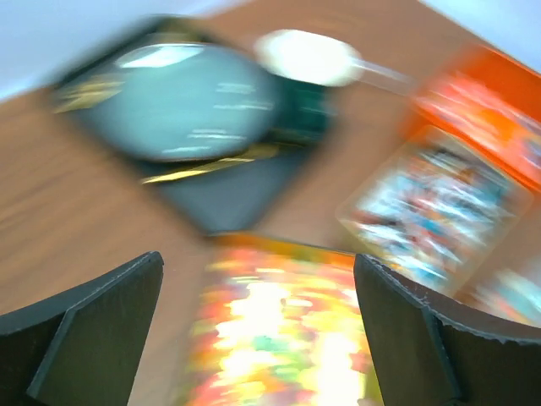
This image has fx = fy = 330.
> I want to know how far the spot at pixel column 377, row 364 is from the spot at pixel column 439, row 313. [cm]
4.6 cm
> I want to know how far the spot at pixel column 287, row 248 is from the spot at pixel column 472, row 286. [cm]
21.5 cm
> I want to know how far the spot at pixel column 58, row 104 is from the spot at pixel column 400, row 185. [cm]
46.6 cm
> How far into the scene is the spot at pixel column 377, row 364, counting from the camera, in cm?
11.6 cm
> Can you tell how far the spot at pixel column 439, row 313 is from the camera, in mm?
81 mm
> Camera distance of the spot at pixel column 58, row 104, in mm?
440 mm
